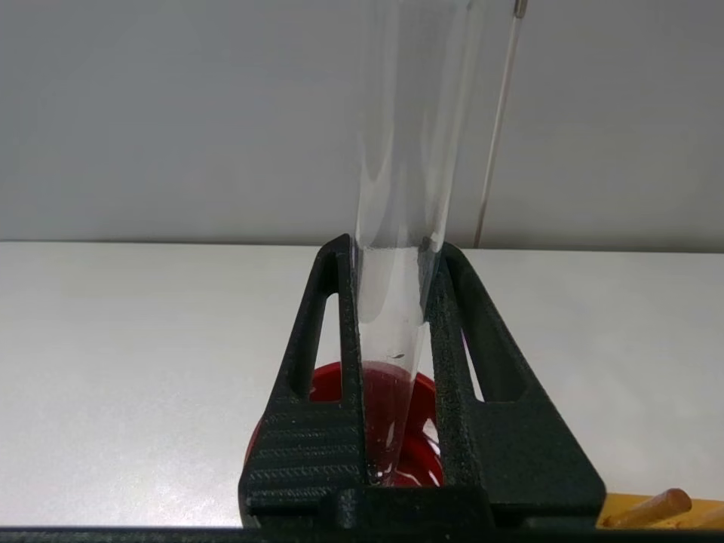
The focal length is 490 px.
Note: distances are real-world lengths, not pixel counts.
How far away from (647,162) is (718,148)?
0.112ft

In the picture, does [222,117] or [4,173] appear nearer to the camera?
[222,117]

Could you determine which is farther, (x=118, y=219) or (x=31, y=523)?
(x=118, y=219)

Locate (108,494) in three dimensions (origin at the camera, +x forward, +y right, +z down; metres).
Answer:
(0.259, -0.138, 0.121)

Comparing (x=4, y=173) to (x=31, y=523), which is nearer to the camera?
(x=31, y=523)

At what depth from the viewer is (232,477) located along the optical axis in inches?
10.23

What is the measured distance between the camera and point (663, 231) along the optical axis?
32.3 centimetres

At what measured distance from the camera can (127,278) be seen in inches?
13.59

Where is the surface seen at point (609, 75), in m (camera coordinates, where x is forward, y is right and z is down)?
(0.240, 0.121, -0.096)

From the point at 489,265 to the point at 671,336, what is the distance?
0.11 metres

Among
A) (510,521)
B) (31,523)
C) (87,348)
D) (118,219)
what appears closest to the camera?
(510,521)

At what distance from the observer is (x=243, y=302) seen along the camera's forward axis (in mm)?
325

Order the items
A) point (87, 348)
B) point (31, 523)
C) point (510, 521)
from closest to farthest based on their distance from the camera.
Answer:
1. point (510, 521)
2. point (31, 523)
3. point (87, 348)

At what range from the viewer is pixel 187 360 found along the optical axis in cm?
30.2

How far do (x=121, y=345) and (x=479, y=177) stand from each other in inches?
9.91

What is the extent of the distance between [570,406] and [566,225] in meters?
0.12

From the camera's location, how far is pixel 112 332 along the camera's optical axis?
0.32 metres

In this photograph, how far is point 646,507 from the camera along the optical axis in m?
0.18

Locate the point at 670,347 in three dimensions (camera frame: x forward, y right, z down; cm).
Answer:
(28.6, 17.8, 4.4)

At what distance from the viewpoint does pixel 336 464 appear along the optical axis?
0.236 feet

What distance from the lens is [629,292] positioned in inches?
12.19

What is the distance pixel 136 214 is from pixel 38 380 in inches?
4.97

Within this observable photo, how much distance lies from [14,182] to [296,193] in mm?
198
